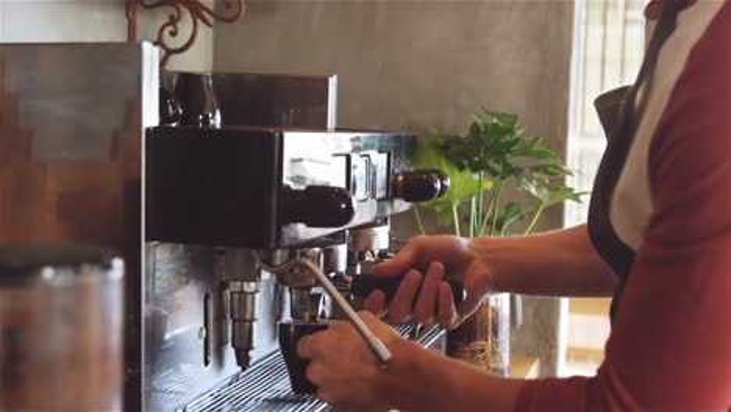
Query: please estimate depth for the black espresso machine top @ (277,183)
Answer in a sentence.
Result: From the viewpoint of this photo, the black espresso machine top @ (277,183) is 161 centimeters away.
